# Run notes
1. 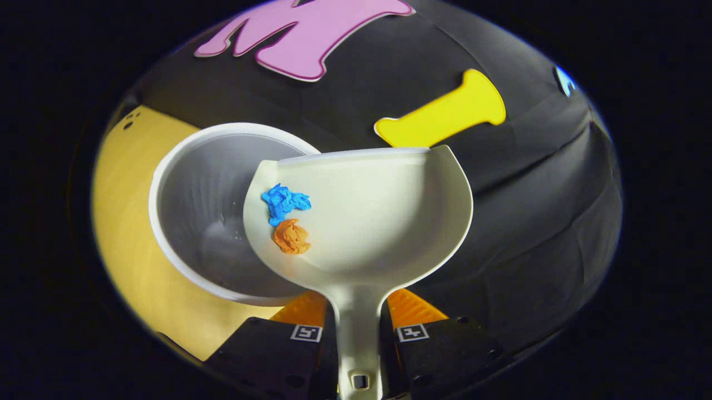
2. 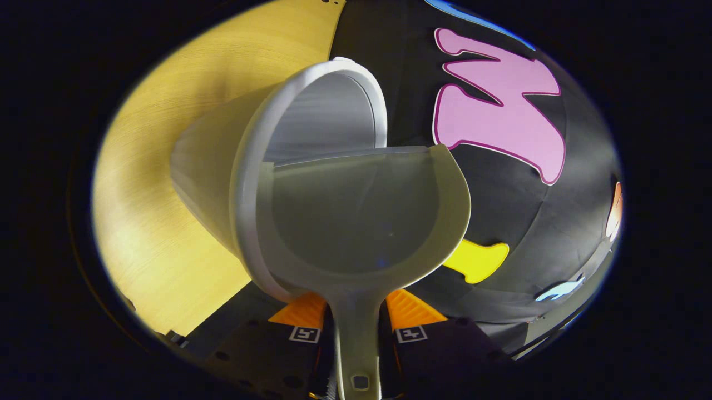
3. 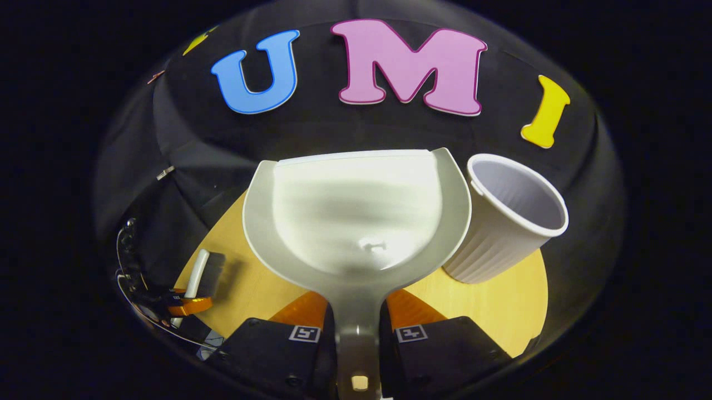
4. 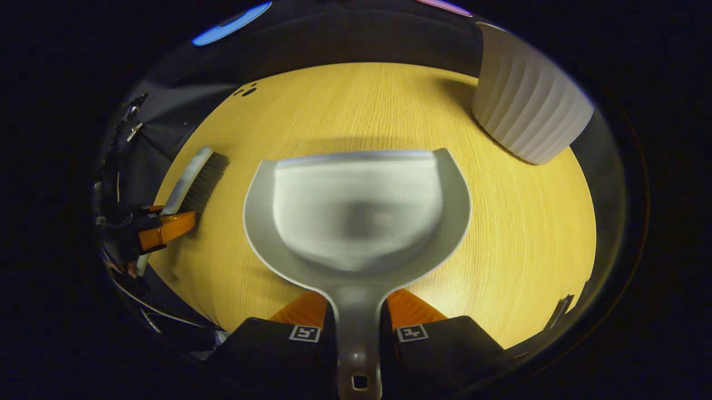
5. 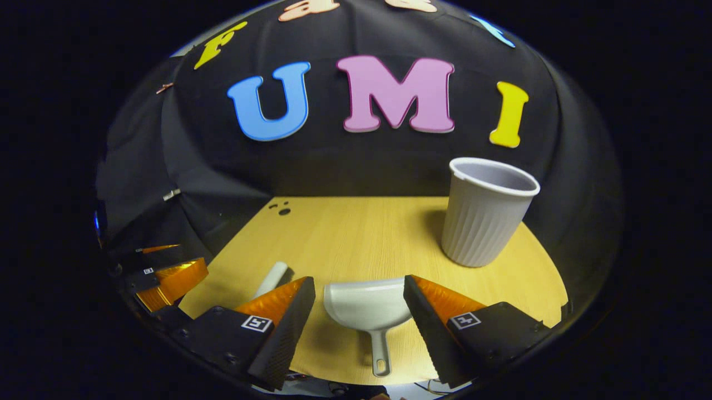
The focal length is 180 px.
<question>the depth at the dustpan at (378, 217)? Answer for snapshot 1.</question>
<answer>Approximately 6.1 inches.</answer>
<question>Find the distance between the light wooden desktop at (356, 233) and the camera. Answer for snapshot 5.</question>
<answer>Depth: 18.8 inches.</answer>
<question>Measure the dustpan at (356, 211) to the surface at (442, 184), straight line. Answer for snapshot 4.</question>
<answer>Somewhere around 3.4 inches.</answer>
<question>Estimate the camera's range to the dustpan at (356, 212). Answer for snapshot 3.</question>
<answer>Estimated at 6.5 inches.</answer>
